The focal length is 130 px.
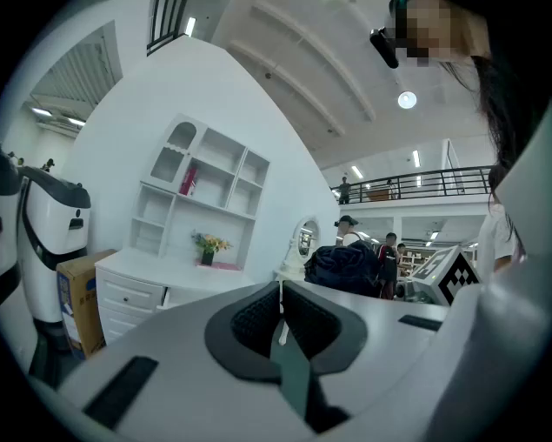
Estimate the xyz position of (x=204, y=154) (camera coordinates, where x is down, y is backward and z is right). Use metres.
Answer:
(-0.658, -1.127, -0.707)

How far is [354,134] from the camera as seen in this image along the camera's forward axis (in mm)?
4553

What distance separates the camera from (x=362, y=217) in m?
4.08

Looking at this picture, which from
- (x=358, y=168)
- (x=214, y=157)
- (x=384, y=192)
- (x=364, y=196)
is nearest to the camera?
(x=214, y=157)

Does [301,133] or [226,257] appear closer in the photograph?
[226,257]

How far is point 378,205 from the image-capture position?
3.60m

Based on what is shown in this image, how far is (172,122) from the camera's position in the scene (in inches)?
28.96

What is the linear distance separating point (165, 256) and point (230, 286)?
2.127 ft

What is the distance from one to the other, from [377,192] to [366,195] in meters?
0.45

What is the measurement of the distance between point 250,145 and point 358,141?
5517 mm

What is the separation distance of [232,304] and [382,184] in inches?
230.62

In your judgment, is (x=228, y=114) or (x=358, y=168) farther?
(x=358, y=168)

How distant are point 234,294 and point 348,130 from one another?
6.92m

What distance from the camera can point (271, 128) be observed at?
1.59 meters

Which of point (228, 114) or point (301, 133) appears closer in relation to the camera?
point (228, 114)

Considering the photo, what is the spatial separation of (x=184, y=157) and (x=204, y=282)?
0.92 metres

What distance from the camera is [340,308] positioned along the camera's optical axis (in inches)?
2.48

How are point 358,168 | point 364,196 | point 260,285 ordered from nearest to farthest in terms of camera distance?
point 260,285 < point 364,196 < point 358,168

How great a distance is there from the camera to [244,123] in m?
1.35

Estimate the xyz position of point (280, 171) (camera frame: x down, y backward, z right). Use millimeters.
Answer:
(-658, -1689, 58)

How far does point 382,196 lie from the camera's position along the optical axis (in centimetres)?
397.2

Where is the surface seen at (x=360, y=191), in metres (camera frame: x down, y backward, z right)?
(-1.157, -4.618, 3.348)

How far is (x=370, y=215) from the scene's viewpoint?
3806 millimetres
